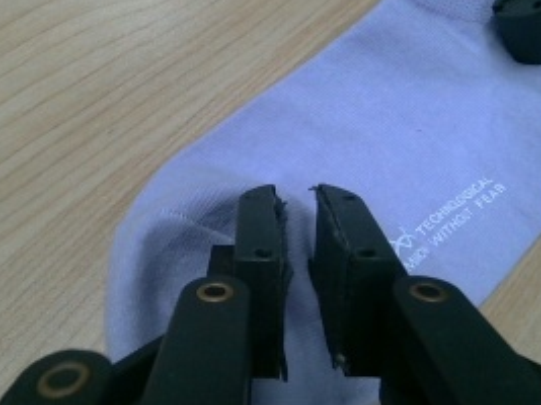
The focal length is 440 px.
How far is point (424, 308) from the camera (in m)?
0.065
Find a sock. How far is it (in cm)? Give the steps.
Position in the image: (467, 136)
Edges: (286, 79), (480, 299)
Apparent size = √((480 − 286)² + (299 − 79)²) = 293 px
Actual size ≈ 7.8 cm
Distance = focal length × actual size ÷ apparent size = 440 × 7.8 ÷ 293 = 11.7 cm
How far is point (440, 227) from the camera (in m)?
0.105
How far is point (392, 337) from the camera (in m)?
0.070
